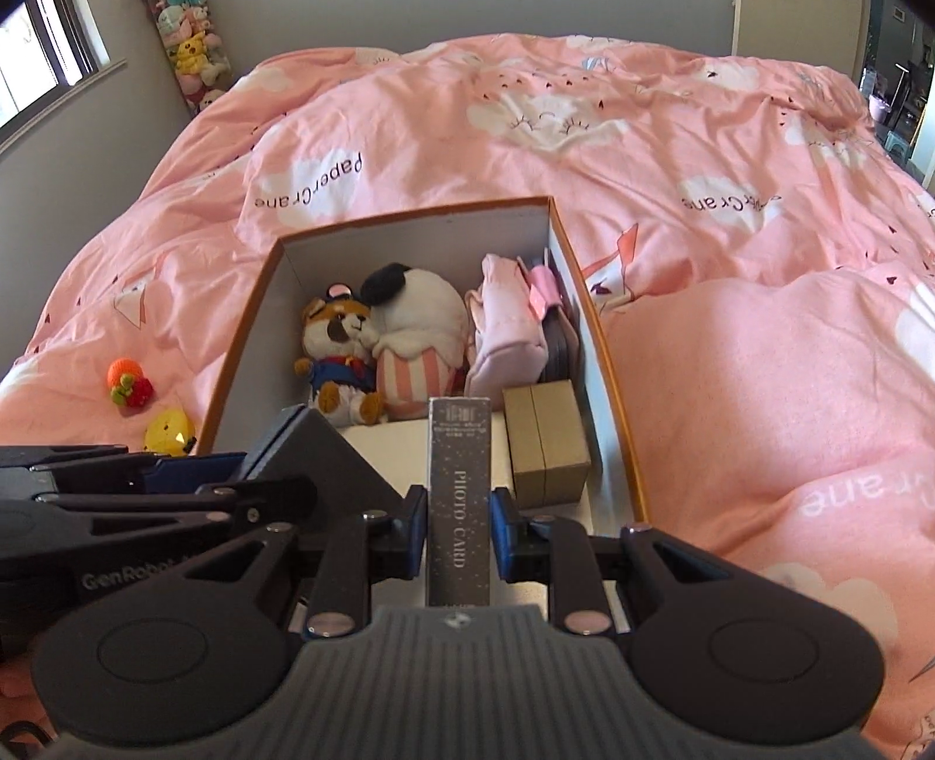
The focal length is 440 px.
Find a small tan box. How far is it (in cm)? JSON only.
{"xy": [550, 458], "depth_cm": 23.9}
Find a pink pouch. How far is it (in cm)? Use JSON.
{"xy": [508, 355], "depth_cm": 25.5}
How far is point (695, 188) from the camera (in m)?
0.438
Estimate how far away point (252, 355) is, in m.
0.264
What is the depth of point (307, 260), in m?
0.327
